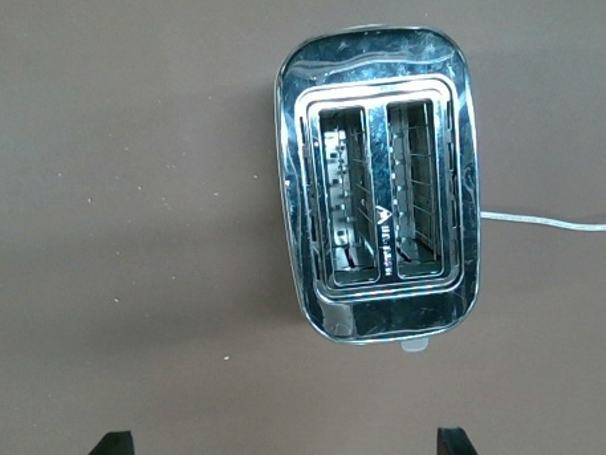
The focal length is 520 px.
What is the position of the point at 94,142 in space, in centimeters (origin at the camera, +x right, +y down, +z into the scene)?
(-22.9, -9.3, 57.6)

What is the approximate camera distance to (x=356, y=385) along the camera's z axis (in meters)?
0.615

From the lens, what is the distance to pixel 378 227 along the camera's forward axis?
40.7cm

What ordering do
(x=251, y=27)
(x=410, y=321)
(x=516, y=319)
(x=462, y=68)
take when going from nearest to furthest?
(x=462, y=68) < (x=410, y=321) < (x=251, y=27) < (x=516, y=319)

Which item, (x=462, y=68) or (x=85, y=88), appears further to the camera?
(x=85, y=88)

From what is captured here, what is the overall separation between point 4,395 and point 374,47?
0.583m

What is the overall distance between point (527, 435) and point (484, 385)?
9.1 centimetres

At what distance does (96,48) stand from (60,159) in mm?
127

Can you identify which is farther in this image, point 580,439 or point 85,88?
point 580,439

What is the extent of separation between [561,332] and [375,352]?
22.6 cm

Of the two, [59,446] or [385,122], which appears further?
[59,446]

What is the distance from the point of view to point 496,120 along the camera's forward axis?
0.568 m

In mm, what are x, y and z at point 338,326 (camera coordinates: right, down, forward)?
(30, 82, 418)

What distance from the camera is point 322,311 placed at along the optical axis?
416 mm

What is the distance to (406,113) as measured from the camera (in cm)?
44.0

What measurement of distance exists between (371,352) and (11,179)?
456 millimetres

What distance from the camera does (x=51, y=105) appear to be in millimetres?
571

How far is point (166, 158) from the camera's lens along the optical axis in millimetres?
578

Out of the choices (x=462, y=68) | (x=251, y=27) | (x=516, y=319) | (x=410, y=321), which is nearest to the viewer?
(x=462, y=68)

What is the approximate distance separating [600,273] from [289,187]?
0.416 meters

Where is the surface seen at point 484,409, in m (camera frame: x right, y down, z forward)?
(0.226, 0.226, 0.618)

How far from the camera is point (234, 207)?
0.585 metres

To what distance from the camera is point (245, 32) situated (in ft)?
1.834
